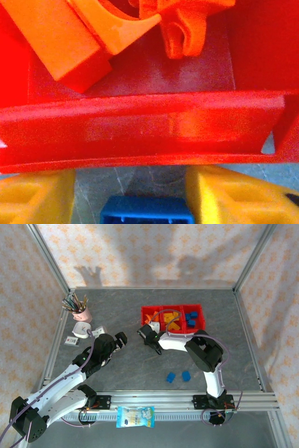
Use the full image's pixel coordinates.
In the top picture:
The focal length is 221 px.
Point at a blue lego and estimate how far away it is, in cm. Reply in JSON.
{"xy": [146, 216], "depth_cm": 7.6}
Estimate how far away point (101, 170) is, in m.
0.10
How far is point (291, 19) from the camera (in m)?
0.06
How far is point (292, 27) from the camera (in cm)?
6.2
